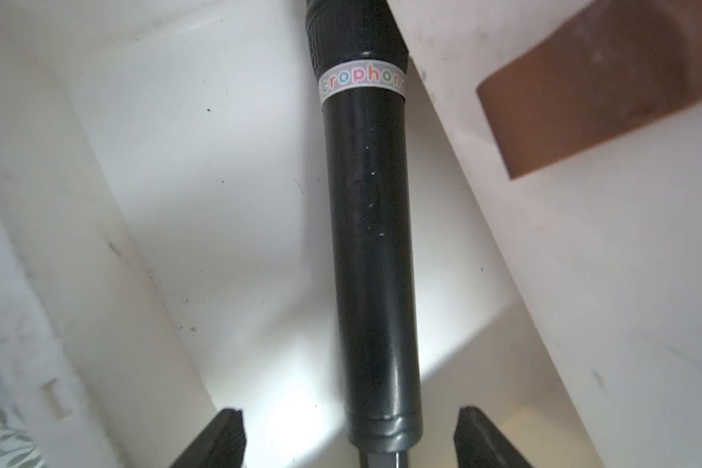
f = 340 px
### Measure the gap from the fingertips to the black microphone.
123 mm from the fingertips.

